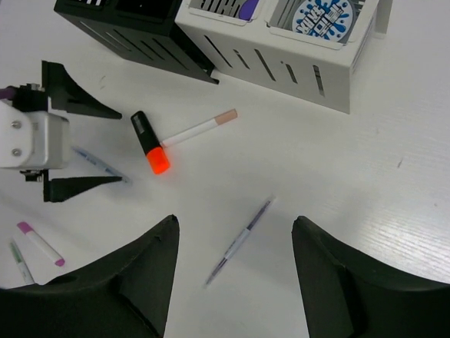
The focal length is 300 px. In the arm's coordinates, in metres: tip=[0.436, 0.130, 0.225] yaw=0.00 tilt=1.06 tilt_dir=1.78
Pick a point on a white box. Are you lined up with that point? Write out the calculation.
White box: pixel (297, 59)
Going straight down, the gripper lands at: (304, 226)
Error right in the image ≈ 0.016 m (measured parallel to the ground, though from here the point appears left of the landing spot)
Error up in the image ≈ 0.150 m
Image right, in the arm's axes = (cos(yaw), sin(yaw)) = (cos(0.00), sin(0.00)) = (1.000, 0.000)
Image up, in the arm's axes = (-sin(yaw), cos(yaw)) = (0.000, 1.000)
Move = error right × image right + error up × image up = 0.016 × (1.000, 0.000) + 0.150 × (0.000, 1.000) = (0.016, 0.150) m
Target = tip + move = (0.436, 0.130) + (0.016, 0.150) = (0.452, 0.280) m
Distance to move = √(0.016² + 0.150²) = 0.151 m
Lined up (within 0.02 m)? 0.151 ≥ 0.02, so no
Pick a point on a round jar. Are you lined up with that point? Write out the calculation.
Round jar: pixel (322, 13)
Going straight down, the gripper lands at: (304, 226)
Error right in the image ≈ 0.040 m
Error up in the image ≈ 0.205 m
Image right, in the arm's axes = (cos(yaw), sin(yaw)) = (cos(0.00), sin(0.00)) = (1.000, 0.000)
Image up, in the arm's axes = (-sin(yaw), cos(yaw)) = (0.000, 1.000)
Move = error right × image right + error up × image up = 0.040 × (1.000, 0.000) + 0.205 × (0.000, 1.000) = (0.040, 0.205) m
Target = tip + move = (0.436, 0.130) + (0.040, 0.205) = (0.476, 0.335) m
Distance to move = √(0.040² + 0.205²) = 0.209 m
Lined up (within 0.02 m)? 0.209 ≥ 0.02, so no
